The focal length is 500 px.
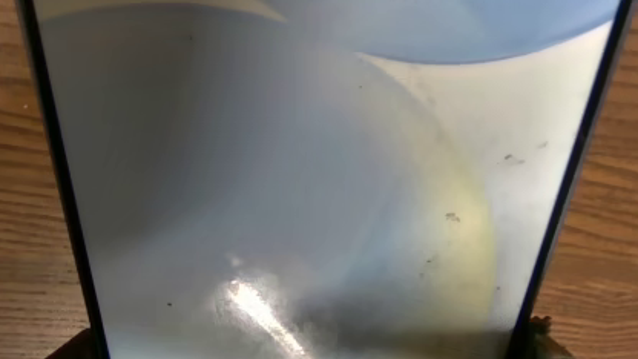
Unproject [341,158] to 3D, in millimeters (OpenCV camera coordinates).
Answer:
(3, -3, 70)

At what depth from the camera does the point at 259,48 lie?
0.063m

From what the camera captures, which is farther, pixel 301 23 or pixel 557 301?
pixel 557 301

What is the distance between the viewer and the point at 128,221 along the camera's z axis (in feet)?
0.236

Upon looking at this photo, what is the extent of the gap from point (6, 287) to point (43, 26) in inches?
6.42

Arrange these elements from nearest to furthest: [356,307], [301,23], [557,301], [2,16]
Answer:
[301,23]
[356,307]
[2,16]
[557,301]

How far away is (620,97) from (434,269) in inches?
8.57

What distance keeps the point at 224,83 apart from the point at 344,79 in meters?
0.016

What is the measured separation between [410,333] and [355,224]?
0.024 metres

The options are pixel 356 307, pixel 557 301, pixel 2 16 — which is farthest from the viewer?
pixel 557 301

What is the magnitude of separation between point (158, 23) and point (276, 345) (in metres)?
0.055

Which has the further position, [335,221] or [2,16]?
[2,16]

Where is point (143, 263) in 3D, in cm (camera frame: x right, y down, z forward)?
(-2.7, 1.3, 7.5)

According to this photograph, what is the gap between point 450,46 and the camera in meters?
0.064

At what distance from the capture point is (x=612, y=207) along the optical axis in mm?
267

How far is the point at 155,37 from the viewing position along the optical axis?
2.40 inches

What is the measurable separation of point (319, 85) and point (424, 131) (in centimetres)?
1.6

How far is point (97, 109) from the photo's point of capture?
64 millimetres

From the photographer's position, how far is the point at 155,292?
78 millimetres

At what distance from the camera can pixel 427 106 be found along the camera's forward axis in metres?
0.068

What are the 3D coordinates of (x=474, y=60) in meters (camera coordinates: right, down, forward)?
(0.020, -0.015, 0.066)

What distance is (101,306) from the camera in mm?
78
